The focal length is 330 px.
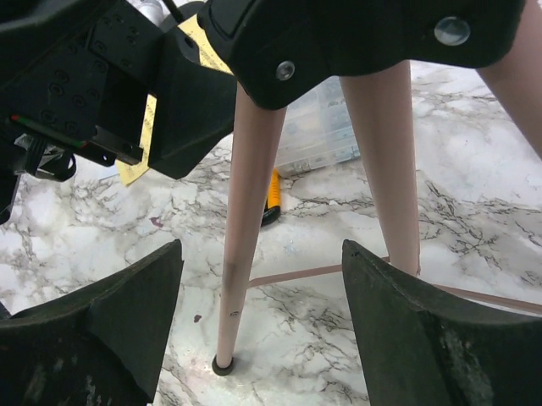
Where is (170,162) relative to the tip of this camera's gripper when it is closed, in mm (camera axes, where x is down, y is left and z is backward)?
(-41, 47, -22)

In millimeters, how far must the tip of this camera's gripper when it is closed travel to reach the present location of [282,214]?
217

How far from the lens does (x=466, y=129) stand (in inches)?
12.90

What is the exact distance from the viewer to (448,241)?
0.952 feet

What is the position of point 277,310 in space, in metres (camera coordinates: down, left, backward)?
(0.102, -0.004, -0.321)

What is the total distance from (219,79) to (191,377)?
291 mm

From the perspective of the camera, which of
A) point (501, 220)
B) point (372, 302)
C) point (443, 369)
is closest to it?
point (443, 369)

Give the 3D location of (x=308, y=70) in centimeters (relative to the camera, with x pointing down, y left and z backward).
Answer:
(-3.2, -0.8, -7.8)

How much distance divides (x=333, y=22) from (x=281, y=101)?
0.85 inches

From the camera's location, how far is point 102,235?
0.460 meters

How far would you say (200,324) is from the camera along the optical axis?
0.346m

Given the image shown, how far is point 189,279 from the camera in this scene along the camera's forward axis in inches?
14.75

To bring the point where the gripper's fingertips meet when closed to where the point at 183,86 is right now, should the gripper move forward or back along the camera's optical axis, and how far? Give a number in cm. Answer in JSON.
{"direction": "forward", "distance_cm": 2.2}

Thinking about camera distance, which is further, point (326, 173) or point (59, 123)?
point (326, 173)

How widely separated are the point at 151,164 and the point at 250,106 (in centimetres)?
10.3

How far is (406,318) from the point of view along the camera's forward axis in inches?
3.00

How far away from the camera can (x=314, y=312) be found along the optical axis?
30.7 centimetres

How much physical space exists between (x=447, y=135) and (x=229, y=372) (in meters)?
0.316

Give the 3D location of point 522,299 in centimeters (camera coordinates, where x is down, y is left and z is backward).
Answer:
(7.2, -19.2, -25.2)

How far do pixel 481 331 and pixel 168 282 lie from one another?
0.359 ft

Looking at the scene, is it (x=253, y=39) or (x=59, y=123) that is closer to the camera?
(x=253, y=39)

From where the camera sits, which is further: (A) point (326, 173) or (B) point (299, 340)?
(A) point (326, 173)

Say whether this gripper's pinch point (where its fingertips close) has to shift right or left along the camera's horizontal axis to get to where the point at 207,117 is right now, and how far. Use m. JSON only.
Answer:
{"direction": "left", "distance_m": 0.024}

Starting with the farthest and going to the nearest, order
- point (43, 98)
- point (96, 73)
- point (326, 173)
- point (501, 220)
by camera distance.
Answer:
1. point (326, 173)
2. point (501, 220)
3. point (96, 73)
4. point (43, 98)

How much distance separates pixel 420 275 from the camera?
0.939 ft

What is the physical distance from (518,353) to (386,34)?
6.3 cm

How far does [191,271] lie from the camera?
378 millimetres
